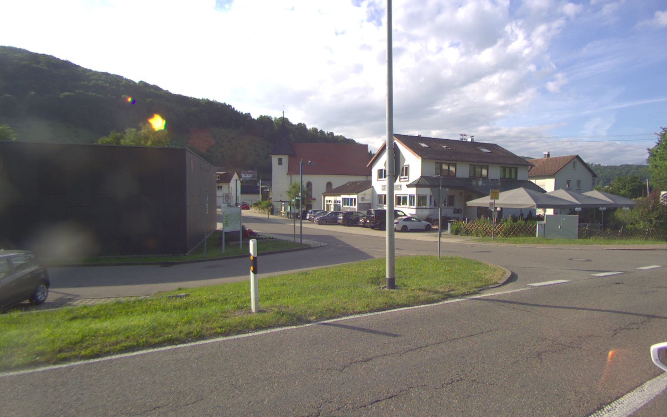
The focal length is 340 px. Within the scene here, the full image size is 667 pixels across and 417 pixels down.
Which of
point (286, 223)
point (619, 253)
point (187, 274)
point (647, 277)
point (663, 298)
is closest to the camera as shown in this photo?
point (663, 298)

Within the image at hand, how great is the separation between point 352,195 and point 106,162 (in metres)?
30.4

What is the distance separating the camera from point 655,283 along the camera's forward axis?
25.5 ft

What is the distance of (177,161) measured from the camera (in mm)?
18709

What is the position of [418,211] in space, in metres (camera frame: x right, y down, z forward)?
(8.30, 0.06, 34.51)

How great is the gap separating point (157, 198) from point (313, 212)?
85.2 ft

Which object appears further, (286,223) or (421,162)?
(286,223)

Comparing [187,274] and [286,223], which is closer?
[187,274]

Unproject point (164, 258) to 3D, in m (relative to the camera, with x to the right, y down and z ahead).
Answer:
(-8.14, 2.16, 16.23)

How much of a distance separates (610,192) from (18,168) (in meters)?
45.9

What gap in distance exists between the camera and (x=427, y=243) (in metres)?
19.1

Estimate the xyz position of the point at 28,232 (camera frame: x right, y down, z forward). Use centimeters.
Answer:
(-1555, 104, 1729)

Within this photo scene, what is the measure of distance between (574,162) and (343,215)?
35.6 meters

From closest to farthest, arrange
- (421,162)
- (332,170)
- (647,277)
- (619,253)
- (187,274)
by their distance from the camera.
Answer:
(647,277), (187,274), (619,253), (421,162), (332,170)

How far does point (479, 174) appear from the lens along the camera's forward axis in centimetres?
3873

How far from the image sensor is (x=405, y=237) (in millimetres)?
24197

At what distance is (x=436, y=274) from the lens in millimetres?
9013

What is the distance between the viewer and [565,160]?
1896 inches

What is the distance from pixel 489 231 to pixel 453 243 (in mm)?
7630

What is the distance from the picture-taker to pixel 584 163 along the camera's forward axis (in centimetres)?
4937

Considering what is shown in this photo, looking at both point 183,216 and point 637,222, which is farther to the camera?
point 637,222

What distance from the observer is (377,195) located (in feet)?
143

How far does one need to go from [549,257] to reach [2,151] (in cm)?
2519
